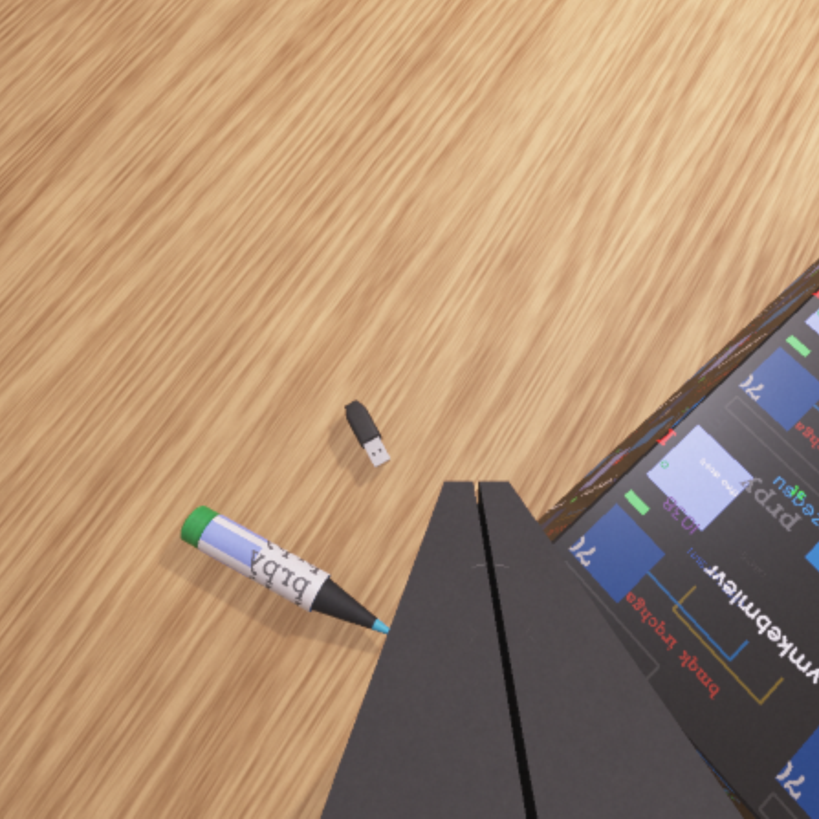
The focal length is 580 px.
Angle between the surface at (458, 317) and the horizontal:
0 degrees
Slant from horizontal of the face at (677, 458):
0 degrees
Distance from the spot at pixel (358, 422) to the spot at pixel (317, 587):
7.3 cm
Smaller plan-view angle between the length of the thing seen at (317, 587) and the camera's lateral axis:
28 degrees
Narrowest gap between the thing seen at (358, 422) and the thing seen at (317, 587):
5.0 cm
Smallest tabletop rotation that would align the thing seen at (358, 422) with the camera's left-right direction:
62 degrees
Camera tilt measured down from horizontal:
75 degrees
